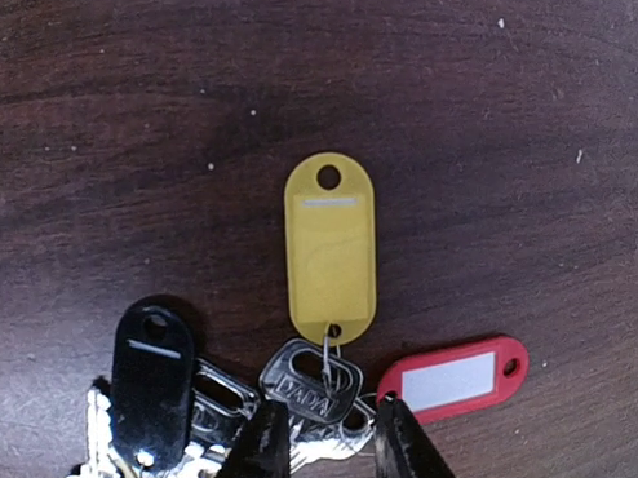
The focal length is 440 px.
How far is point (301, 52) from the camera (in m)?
0.108
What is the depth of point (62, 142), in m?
0.099
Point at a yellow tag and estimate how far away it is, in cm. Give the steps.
Position in the image: (329, 197)
Opposite edges: (326, 152), (334, 344)
Apparent size = √((334 - 326)² + (344 - 152)²) = 192 px
Physical size ≈ 4.9 cm
Distance = focal length × physical size / apparent size = 440 × 4.9 / 192 = 11.2 cm
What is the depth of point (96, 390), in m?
0.099
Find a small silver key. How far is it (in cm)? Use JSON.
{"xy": [333, 442], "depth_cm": 10.6}
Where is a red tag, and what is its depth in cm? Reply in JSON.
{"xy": [442, 384], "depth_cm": 11.2}
